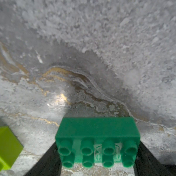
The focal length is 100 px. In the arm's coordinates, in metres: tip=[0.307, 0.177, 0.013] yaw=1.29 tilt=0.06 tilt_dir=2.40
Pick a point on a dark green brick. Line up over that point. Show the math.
Dark green brick: pixel (97, 129)
Going straight down, the gripper lands at: (99, 142)
Gap right in the image ~ -0.001 m
Gap up in the image ~ 0.027 m
Image right, in the arm's axes = (cos(yaw), sin(yaw)) = (cos(1.29), sin(1.29)) = (0.277, 0.961)
Image up, in the arm's axes = (-sin(yaw), cos(yaw)) = (-0.961, 0.277)
Move = gap right * image right + gap up * image up = -0.001 * (0.277, 0.961) + 0.027 * (-0.961, 0.277) = (-0.026, 0.007) m
Target = tip + move = (0.307, 0.177) + (-0.026, 0.007) = (0.281, 0.184) m
Length of the move = sqrt((-0.026)**2 + 0.007**2) = 0.027 m
Lined up before moving (within 0.02 m)? 0.027 >= 0.02, so no
